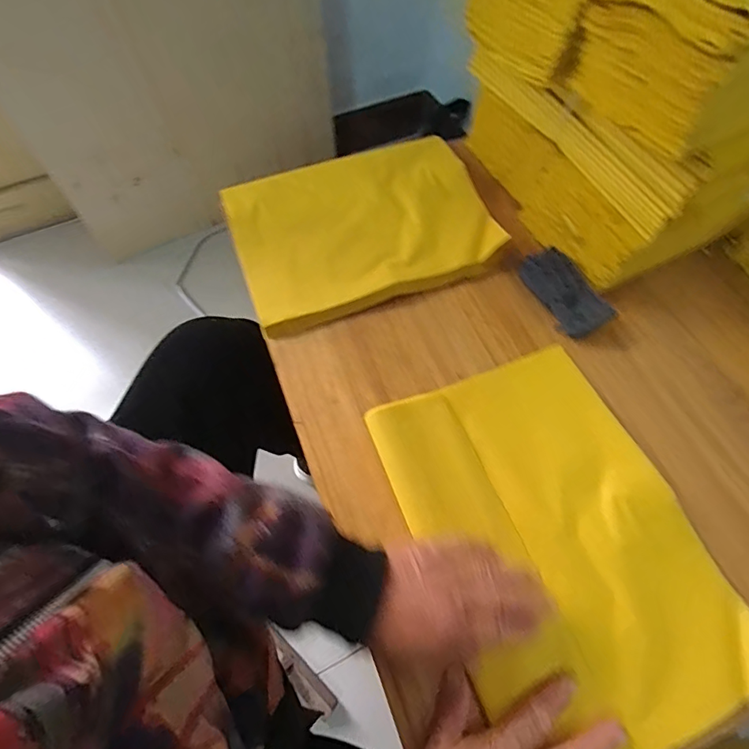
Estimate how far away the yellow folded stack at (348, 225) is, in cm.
53.7
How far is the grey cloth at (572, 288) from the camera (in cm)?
48.9
